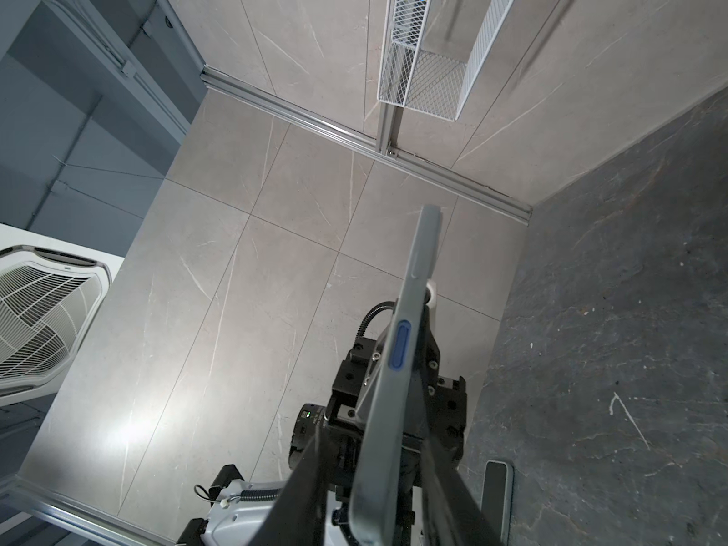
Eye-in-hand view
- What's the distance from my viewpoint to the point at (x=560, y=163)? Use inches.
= 24.5
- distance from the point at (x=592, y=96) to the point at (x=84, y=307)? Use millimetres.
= 2756
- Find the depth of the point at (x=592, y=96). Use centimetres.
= 46.9
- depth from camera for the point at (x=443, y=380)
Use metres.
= 0.245
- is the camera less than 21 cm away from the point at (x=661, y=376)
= no
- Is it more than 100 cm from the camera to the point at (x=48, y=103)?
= yes
